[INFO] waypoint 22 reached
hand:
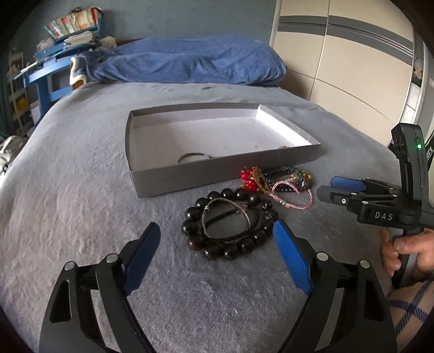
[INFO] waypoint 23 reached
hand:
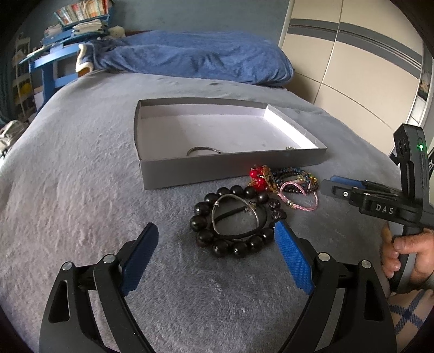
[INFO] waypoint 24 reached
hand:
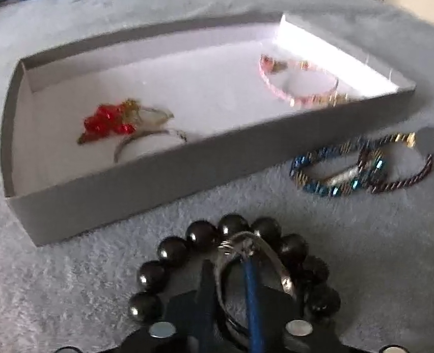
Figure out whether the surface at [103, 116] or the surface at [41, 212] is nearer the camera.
the surface at [41, 212]
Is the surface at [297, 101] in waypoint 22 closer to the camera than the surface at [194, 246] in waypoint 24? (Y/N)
N
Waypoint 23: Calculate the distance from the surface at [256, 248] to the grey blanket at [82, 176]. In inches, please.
8.0 inches
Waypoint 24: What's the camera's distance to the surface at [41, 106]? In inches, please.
9.1 inches
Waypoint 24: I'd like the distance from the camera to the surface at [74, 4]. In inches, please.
21.1 inches
